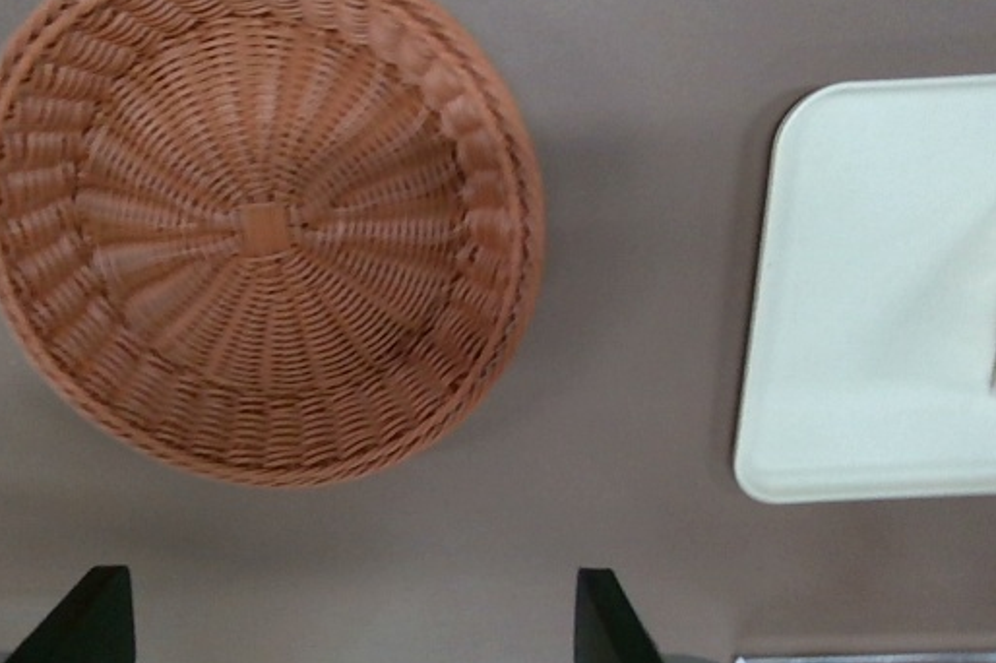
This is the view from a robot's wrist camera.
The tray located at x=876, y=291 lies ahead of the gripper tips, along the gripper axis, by 294 mm.
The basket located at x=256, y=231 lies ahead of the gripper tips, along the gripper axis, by 276 mm.
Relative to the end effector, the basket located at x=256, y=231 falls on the left.
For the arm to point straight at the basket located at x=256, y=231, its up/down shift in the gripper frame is 68 mm up.
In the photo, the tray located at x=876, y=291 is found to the right of the gripper.
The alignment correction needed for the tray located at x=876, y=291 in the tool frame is 291 mm right and 32 mm up.
